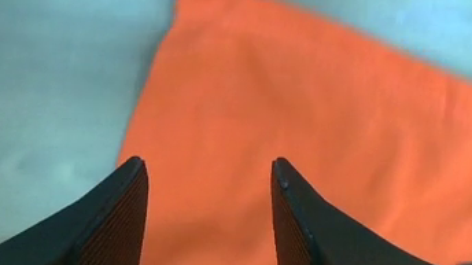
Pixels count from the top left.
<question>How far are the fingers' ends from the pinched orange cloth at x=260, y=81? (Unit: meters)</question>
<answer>0.074 meters</answer>
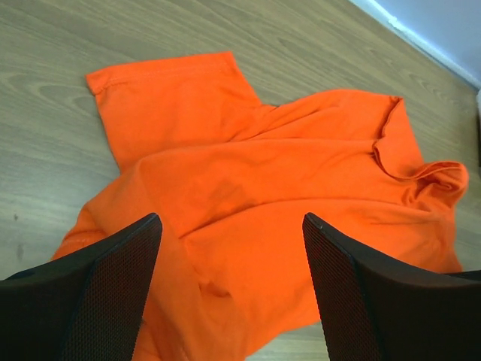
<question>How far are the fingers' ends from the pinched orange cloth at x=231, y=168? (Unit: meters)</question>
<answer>0.147 meters</answer>
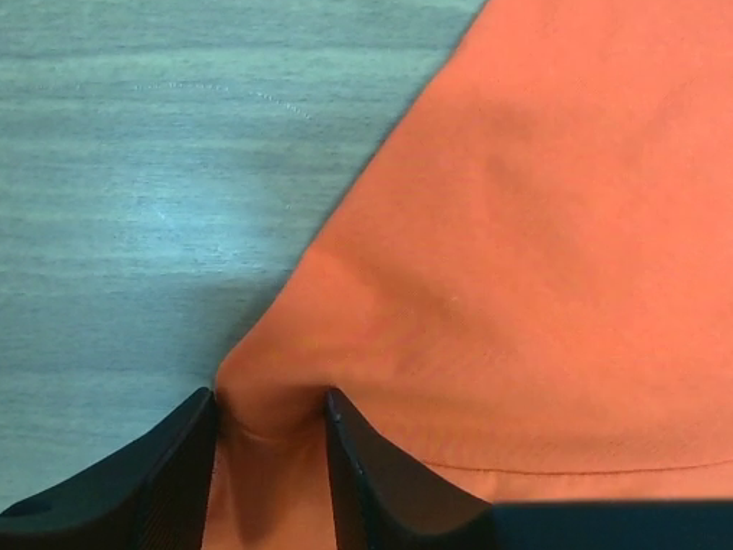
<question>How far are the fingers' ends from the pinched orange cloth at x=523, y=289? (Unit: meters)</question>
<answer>0.072 meters</answer>
